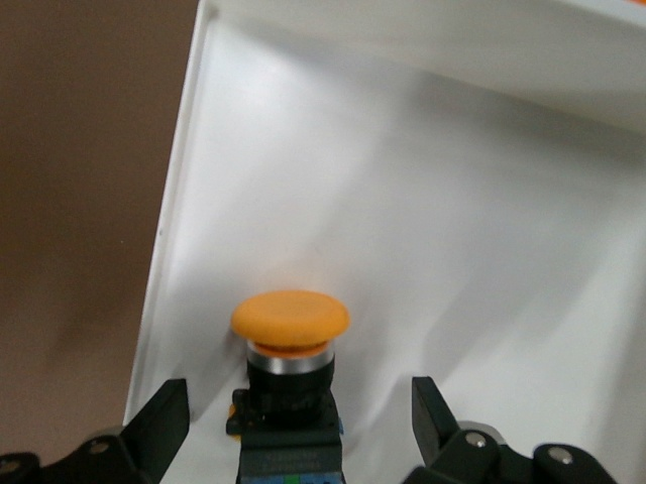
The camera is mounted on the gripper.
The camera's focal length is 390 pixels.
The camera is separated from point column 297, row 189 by 15 cm.
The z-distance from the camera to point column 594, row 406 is 18 cm.
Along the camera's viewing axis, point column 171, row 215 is 15 cm out.
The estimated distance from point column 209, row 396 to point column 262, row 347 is 5 cm.
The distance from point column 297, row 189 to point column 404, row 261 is 5 cm.
